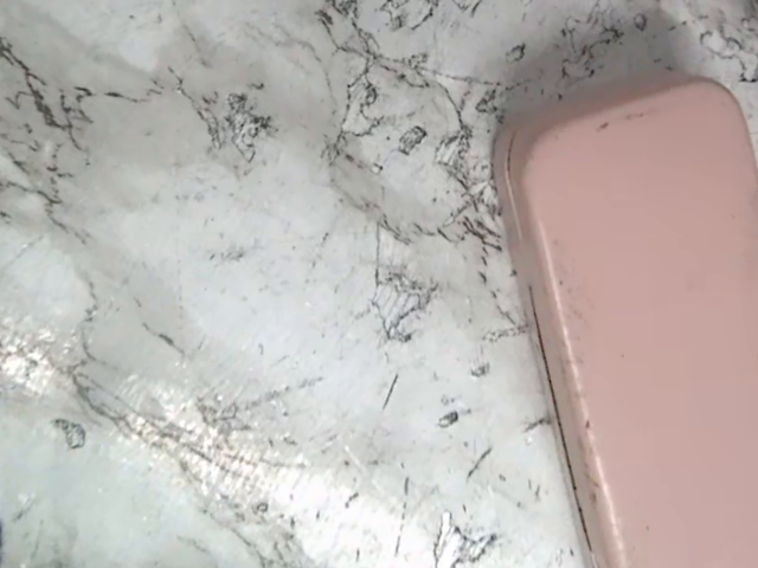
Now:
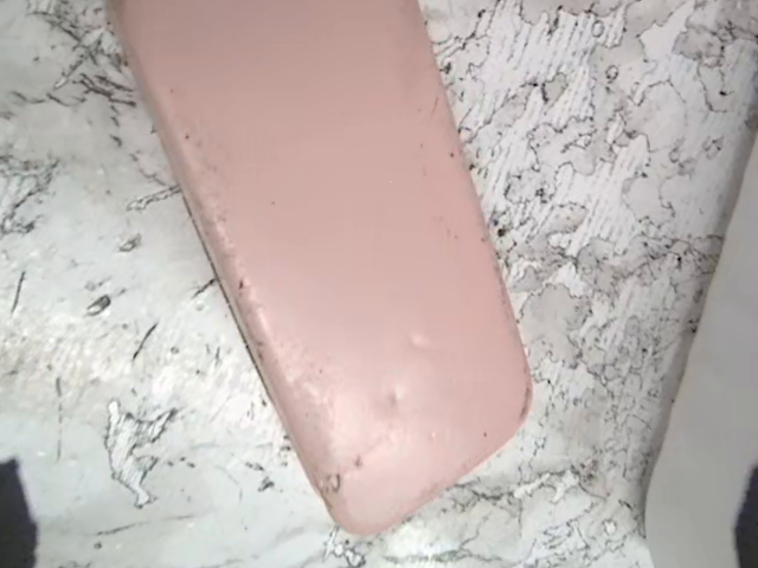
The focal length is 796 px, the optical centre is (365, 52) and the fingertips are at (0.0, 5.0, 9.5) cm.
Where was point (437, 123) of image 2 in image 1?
out of view
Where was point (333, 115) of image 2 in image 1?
[683, 287]
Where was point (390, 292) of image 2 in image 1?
[717, 467]
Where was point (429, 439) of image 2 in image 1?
out of view
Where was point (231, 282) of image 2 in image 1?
[575, 421]
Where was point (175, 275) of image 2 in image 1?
[512, 406]
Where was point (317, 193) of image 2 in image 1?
[662, 355]
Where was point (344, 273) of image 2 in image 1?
[677, 437]
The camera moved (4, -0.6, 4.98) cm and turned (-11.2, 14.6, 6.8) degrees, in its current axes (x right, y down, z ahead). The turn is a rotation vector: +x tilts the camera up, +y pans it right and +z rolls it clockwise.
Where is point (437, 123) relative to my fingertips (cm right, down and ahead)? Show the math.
In image 1: out of view, so can't triangulate
Depth by eye ≈ 20.3 cm
Right of the camera = (x − centre x) × depth ÷ focal length = (437 − 365) × 20.3 ÷ 796 = 1.8 cm
Down from the camera = (y − centre y) × depth ÷ focal length = (123 − 52) × 20.3 ÷ 796 = 1.8 cm
Offset = (right, down, depth) − fingertips = (1.8, 1.8, 20.3) − (0.0, 5.0, 9.5) = (1.8, -3.2, 10.8) cm
Is that point where the fingertips would close? no
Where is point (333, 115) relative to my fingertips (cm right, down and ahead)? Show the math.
In image 1: (683, 287)
Lens distortion: small
With the camera's turn undone = (683, 287) rotated by (11.2, -14.6, -6.8) degrees = (473, 91)
Shift in x = 473 − 333 = 140 px
Pixels from centre = 473 − 365 = 108 px
Depth = (focal length × move right − pixels from centre × move ahead) ÷ shift = (796 × 4 − 108 × 4.98) ÷ 140 = (3184 − 537.84) ÷ 140 = 2646.16 ÷ 140 = 18.9 cm
Right of the camera = (x − centre x) × depth ÷ focal length = (333 − 365) × 18.9 ÷ 796 = -0.8 cm
Down from the camera = (y − centre y) × depth ÷ focal length = (115 − 52) × 18.9 ÷ 796 = 1.5 cm
Offset = (right, down, depth) − fingertips = (-0.8, 1.5, 18.9) − (0.0, 5.0, 9.5) = (-0.8, -3.5, 9.4) cm
Is that point where the fingertips would close? no
